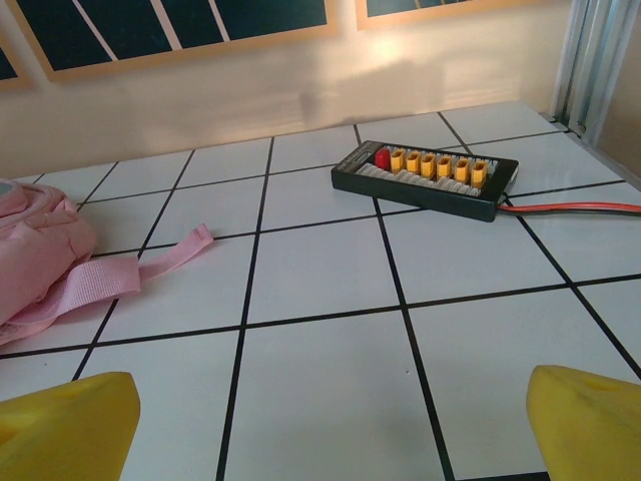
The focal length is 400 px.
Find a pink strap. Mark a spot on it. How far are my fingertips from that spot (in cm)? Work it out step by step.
Where the fingertips would meet: pixel (328, 390), depth ≈ 9.3 cm
Pink strap: pixel (110, 278), depth ≈ 27.4 cm
Forward = object depth - fingertip depth = 27.4 - 9.3 = 18.1 cm
Right of the fingertips ≈ -14.8 cm
Down from the fingertips ≈ -1.1 cm
Distance = sqrt(forward^2 + right^2 + down^2) = sqrt(18.1^2 + (-14.8)^2 + (-1.1)^2) = 23.4 cm
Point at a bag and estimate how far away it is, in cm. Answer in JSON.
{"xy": [50, 278], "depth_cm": 27.1}
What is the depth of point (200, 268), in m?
0.300
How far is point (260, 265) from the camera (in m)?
0.293
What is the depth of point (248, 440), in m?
0.189
